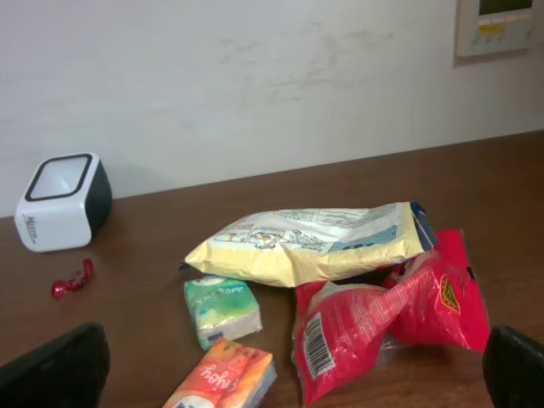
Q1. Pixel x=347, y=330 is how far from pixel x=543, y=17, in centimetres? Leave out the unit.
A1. 60.9

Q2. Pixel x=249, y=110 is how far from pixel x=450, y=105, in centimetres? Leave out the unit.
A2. 32.8

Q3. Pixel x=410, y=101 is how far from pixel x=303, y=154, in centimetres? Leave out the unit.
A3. 19.3

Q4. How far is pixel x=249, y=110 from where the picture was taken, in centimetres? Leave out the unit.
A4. 59.4

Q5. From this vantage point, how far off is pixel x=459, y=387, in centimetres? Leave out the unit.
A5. 26.2

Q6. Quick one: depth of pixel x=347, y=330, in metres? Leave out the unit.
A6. 0.261

